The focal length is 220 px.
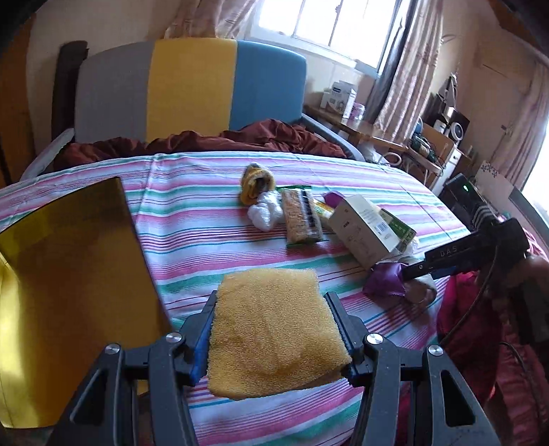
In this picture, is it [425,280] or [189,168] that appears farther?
[189,168]

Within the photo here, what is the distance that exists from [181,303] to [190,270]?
0.044 meters

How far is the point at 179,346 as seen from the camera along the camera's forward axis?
0.064 m

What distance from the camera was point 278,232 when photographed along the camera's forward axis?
1.027 feet

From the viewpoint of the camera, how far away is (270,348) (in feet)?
0.242

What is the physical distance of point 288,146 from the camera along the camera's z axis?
71.6cm

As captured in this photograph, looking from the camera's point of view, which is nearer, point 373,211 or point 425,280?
point 425,280

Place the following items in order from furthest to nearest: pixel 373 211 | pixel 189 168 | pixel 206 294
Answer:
pixel 189 168 → pixel 373 211 → pixel 206 294

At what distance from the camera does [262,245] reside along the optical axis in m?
0.283

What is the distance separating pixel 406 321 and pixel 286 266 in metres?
0.183

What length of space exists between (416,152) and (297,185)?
1653mm

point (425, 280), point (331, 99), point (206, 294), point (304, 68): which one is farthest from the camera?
point (331, 99)

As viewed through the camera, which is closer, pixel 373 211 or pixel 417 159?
pixel 373 211

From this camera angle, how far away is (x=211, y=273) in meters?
0.233

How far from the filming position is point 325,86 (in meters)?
1.260

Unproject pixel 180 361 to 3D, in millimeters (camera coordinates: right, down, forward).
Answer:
(-33, 48, 60)

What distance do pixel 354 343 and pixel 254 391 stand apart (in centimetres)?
4.1

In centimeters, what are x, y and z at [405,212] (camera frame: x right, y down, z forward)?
(32.7, -3.2, 47.6)

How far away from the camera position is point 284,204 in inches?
12.68

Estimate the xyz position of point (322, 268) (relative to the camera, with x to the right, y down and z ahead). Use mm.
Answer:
(63, 59, 276)

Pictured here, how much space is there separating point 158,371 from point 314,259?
25.4 cm

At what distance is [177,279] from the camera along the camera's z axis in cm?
21.8

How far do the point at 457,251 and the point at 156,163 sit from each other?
50.8 centimetres
